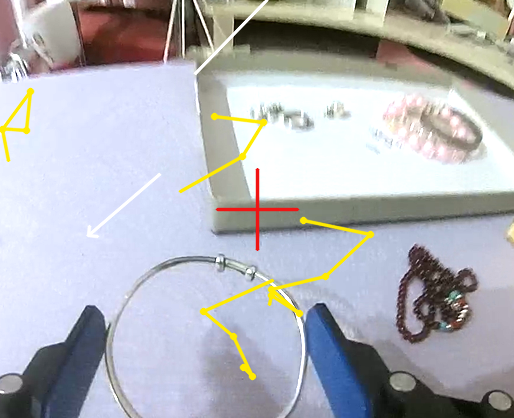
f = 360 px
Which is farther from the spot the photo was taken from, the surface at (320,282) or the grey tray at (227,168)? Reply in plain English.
Of the pair the surface at (320,282) and the grey tray at (227,168), the one farther out is the grey tray at (227,168).
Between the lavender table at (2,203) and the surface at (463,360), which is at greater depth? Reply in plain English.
Ranking the lavender table at (2,203) and the surface at (463,360) by depth, the farther comes out as the lavender table at (2,203).
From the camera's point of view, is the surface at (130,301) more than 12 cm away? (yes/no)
Yes.
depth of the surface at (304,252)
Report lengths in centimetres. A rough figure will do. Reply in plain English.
From the lens, the surface at (304,252) is about 20 cm away.
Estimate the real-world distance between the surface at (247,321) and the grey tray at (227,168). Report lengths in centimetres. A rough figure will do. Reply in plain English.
The segment joining the surface at (247,321) and the grey tray at (227,168) has a length of 11 cm.
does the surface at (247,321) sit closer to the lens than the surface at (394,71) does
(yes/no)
Yes.
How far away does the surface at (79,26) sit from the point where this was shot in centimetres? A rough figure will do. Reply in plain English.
From the lens, the surface at (79,26) is about 52 cm away.
